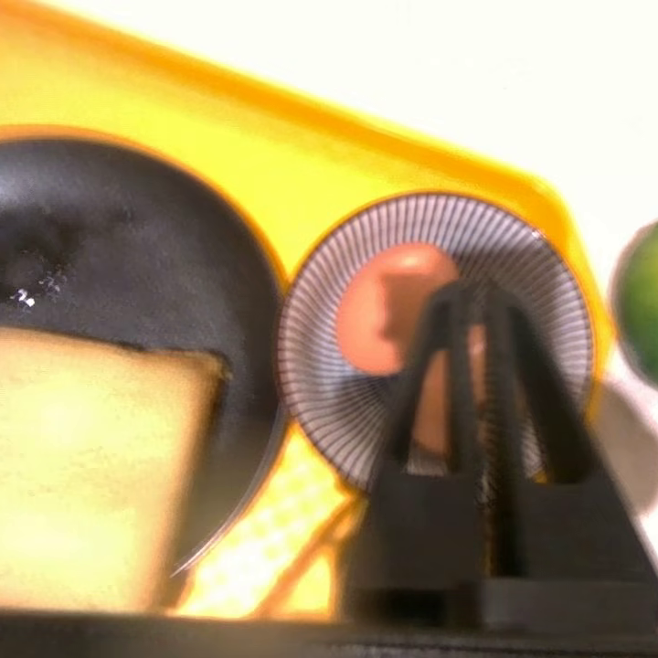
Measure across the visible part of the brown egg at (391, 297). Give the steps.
Actual size ≈ 5.3 cm
Edge pixels: (351, 363), (426, 244)
Size in the image = √((426 - 351)² + (363 - 244)²) = 141 px
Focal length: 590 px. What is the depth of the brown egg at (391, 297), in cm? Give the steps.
Depth = focal length · actual size / size in the image = 590 · 5.3 / 141 = 22.2 cm
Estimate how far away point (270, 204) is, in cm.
28.2
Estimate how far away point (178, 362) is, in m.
0.240
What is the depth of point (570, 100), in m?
0.323
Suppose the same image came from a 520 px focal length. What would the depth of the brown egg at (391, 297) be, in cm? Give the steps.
Depth = focal length · actual size / size in the image = 520 · 5.3 / 141 = 19.5 cm
